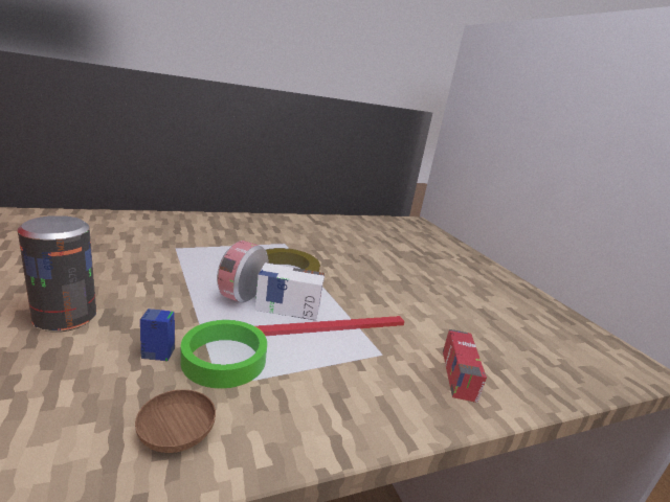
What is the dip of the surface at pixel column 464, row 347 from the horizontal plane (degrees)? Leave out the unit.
0
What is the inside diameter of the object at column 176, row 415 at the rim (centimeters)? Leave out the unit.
6.5
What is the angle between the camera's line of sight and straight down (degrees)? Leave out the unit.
68
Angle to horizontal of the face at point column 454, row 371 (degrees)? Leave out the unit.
89
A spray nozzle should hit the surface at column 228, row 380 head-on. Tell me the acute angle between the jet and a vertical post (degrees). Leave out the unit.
90
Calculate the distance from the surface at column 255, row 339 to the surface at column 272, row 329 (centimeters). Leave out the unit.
4.4
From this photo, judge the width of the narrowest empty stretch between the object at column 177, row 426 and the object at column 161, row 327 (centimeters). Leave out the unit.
6.5
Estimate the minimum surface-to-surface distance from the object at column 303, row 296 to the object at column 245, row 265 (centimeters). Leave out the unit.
0.6
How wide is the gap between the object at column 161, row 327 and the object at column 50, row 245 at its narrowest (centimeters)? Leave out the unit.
8.7
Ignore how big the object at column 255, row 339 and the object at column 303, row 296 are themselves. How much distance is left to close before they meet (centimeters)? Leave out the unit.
6.7
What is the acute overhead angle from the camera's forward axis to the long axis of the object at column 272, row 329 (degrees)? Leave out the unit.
67
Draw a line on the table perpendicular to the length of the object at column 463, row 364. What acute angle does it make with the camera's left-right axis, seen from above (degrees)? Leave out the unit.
3
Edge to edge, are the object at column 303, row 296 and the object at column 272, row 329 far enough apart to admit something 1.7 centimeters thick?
no
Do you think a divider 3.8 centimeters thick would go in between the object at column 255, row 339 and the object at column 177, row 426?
no
